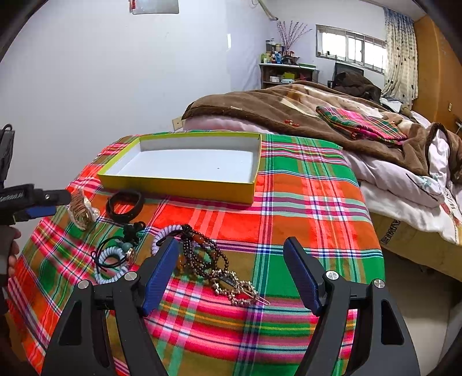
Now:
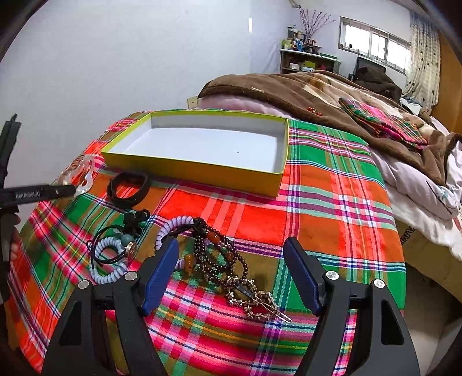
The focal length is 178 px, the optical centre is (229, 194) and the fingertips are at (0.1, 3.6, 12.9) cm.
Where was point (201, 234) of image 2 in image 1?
[189, 237]
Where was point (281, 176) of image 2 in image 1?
[254, 185]
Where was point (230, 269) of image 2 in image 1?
[214, 264]
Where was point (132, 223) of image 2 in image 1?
[131, 233]
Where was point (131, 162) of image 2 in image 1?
[125, 183]
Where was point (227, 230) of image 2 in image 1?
[210, 233]
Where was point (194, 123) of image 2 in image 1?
[179, 144]
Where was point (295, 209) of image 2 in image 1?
[268, 212]
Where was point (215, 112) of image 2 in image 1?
[198, 134]
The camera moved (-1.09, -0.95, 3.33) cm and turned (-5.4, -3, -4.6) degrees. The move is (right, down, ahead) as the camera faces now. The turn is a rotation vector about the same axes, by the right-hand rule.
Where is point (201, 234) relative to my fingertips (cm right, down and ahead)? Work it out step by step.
In image 1: (189, 237)
Lens distortion: small
Without the rotation = (189, 237) rotated by (5.4, 3, 4.6) degrees = (197, 216)
Shift in y = 216 - 234 = -18 px
Pixels from centre = 216 - 194 = 22 px
Depth = (focal length * move down - pixels from centre * move ahead) / shift = (178 * (-0.95) - 22 * 3.33) / (-18) = (-169.1 - 73.26) / (-18) = -242.36 / (-18) = 13.5 cm
Right of the camera = (x - centre x) * depth / focal length = (201 - 229) * 13.5 / 178 = -2.1 cm
Down from the camera = (y - centre y) * depth / focal length = (234 - 194) * 13.5 / 178 = 3.0 cm
Offset = (right, down, depth) - fingertips = (-2.1, 3.0, 13.5) - (0.1, 3.6, 12.9) = (-2.2, -0.6, 0.6) cm
Between the fingers? maybe
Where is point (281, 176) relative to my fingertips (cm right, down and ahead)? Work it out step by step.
In image 1: (254, 185)
Lens distortion: too large to triangulate
Depth: about 16.7 cm
Right of the camera = (x - centre x) * depth / focal length = (281 - 229) * 16.7 / 178 = 4.9 cm
Down from the camera = (y - centre y) * depth / focal length = (176 - 194) * 16.7 / 178 = -1.7 cm
Offset = (right, down, depth) - fingertips = (4.9, -1.7, 16.7) - (0.1, 3.6, 12.9) = (4.8, -5.3, 3.8) cm
Between the fingers? no
